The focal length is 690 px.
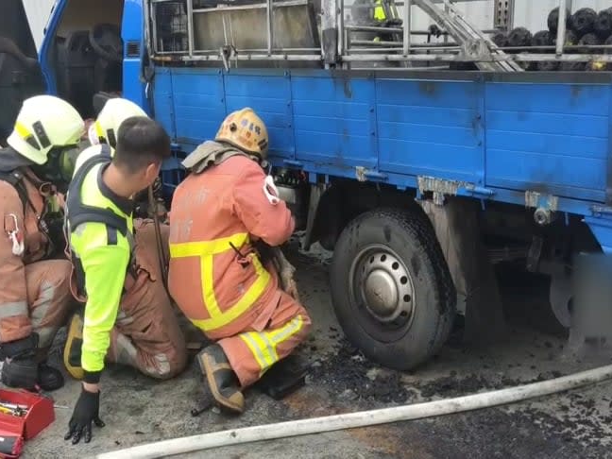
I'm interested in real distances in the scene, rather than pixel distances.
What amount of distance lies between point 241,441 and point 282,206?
3.73ft

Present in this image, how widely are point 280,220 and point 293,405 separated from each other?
3.00 feet

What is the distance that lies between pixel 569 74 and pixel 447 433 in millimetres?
1600

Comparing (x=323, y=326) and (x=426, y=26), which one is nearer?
(x=323, y=326)

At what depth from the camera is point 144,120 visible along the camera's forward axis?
2.95m

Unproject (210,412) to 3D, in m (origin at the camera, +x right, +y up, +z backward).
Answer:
(-0.47, -0.89, -3.38)

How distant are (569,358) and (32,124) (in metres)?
2.97

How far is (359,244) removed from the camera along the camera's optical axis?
364 cm

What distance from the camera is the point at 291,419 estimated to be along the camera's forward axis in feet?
10.8

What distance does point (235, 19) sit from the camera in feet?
13.8

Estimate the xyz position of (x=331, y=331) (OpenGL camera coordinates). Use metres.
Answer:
(0.15, -0.63, -4.26)

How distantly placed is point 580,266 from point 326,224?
1552 millimetres

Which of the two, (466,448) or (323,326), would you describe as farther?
(323,326)

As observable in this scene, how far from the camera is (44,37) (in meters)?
5.96

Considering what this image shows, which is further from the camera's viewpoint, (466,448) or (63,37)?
(63,37)

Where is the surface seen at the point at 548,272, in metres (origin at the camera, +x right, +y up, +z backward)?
(1.09, -0.19, -3.11)

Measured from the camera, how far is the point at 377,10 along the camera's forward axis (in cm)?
442

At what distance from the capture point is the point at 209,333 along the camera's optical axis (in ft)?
11.6

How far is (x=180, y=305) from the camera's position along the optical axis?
11.7ft

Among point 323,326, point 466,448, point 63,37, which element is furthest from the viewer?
point 63,37

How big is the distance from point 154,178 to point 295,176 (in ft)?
3.81

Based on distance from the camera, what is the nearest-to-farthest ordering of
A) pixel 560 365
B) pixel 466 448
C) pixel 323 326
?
pixel 466 448
pixel 560 365
pixel 323 326

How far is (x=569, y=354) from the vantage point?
3135 millimetres
